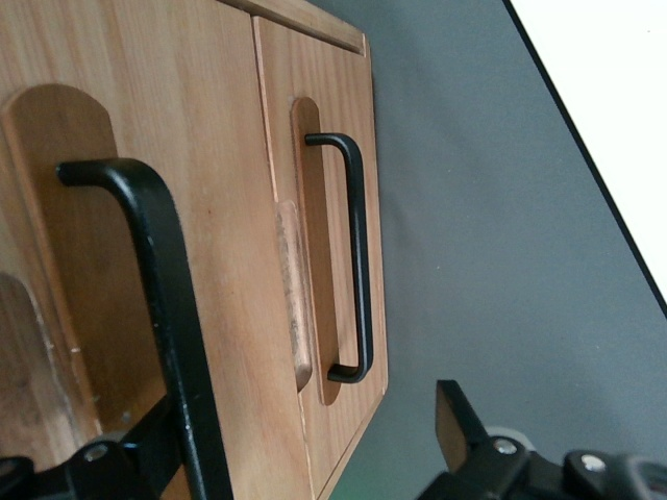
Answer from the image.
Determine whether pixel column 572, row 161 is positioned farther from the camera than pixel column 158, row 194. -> Yes
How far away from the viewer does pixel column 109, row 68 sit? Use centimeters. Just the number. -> 13.3
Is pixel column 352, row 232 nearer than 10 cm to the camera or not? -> No
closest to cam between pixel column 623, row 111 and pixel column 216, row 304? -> pixel column 216, row 304
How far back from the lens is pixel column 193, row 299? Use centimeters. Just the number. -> 12.5
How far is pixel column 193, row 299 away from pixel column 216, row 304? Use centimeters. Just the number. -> 6.0
